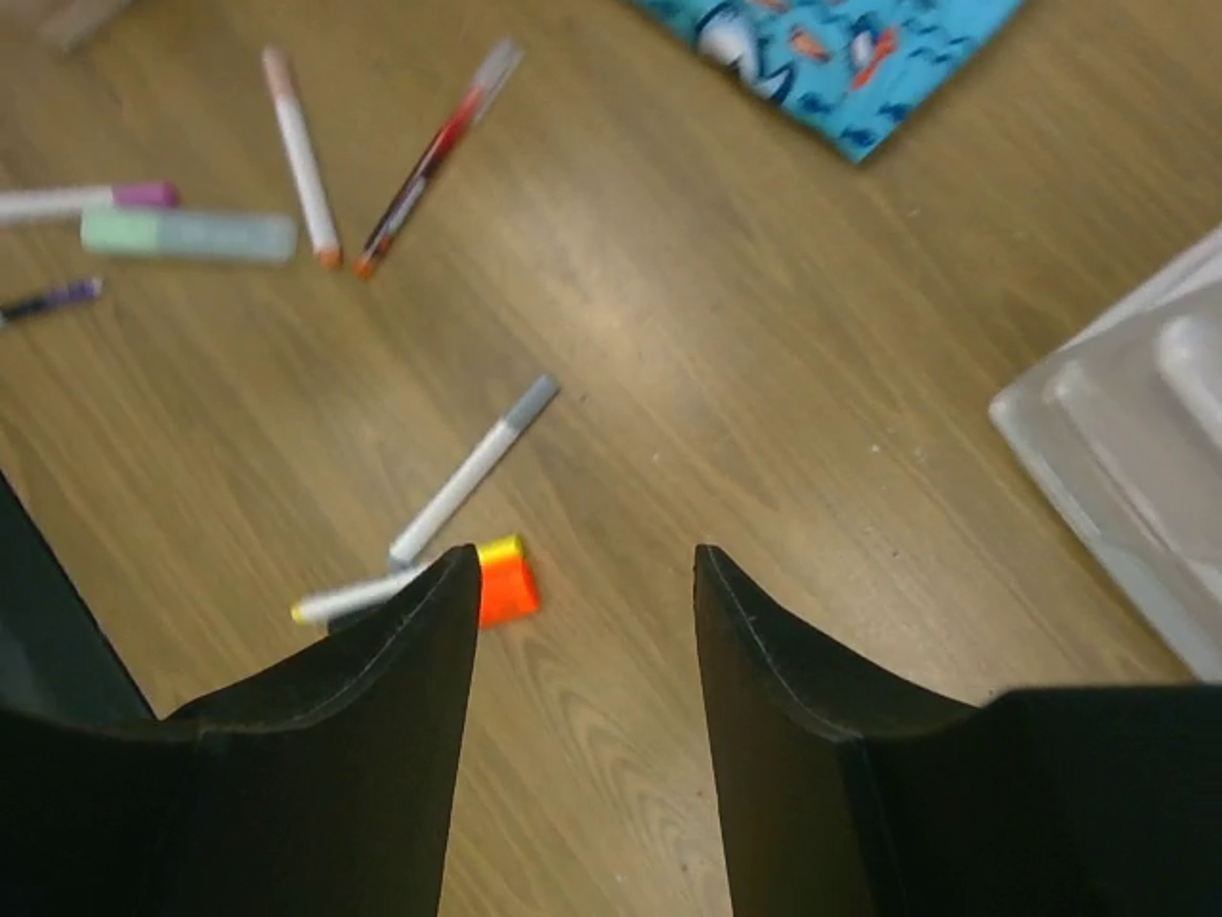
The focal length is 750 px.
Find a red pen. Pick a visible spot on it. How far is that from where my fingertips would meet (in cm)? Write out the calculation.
Where the fingertips would meet: pixel (585, 561), depth ≈ 14.9 cm
Red pen: pixel (499, 65), depth ≈ 38.5 cm
Forward = object depth - fingertip depth = 38.5 - 14.9 = 23.6 cm
Right of the fingertips ≈ -5.4 cm
Down from the fingertips ≈ -22.5 cm
Distance = √(forward² + right² + down²) = √(23.6² + (-5.4)² + (-22.5)²) = 33.1 cm
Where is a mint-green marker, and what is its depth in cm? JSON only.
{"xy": [111, 230], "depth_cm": 39.5}
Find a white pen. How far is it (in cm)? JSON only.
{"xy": [298, 148], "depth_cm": 39.4}
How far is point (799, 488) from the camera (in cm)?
35.5
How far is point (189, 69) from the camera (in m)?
0.415
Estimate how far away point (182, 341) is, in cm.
40.5
